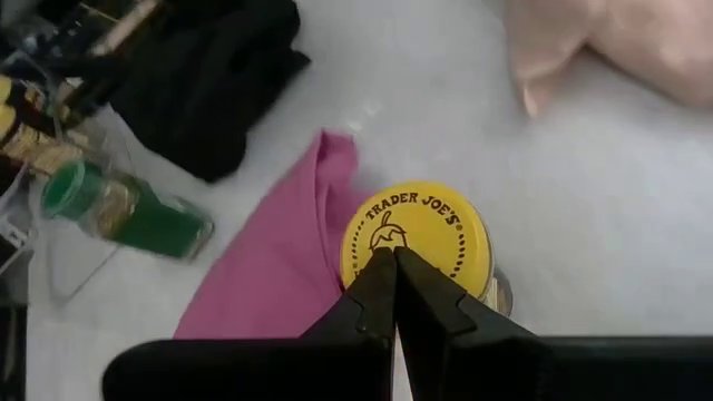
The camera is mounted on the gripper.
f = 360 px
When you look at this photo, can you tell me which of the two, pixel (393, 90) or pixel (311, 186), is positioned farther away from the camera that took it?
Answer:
pixel (393, 90)
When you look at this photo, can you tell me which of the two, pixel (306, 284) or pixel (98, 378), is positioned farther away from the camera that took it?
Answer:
pixel (98, 378)
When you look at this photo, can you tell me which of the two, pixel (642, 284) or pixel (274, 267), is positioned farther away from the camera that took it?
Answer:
pixel (274, 267)
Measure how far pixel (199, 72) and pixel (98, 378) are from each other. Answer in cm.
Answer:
25.9
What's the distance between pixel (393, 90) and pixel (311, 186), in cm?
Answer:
10.4
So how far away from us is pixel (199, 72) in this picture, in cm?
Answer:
27.8
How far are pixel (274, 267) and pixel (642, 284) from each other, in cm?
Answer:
19.2
